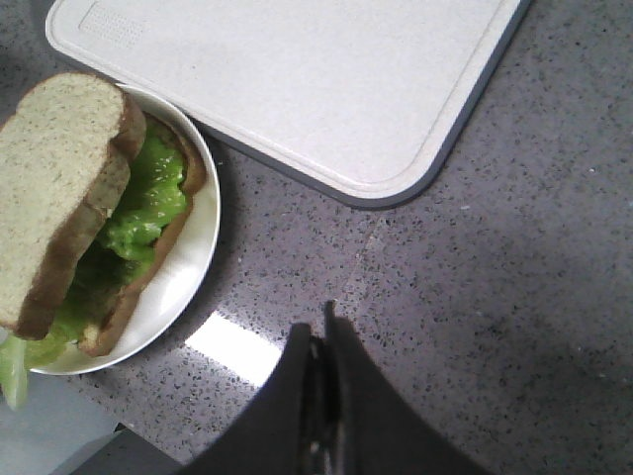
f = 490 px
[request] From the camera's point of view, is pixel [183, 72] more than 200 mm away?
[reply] Yes.
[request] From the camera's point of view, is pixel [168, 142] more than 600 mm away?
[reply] No.
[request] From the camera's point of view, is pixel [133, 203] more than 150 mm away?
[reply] Yes.
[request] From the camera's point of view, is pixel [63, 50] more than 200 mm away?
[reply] Yes.
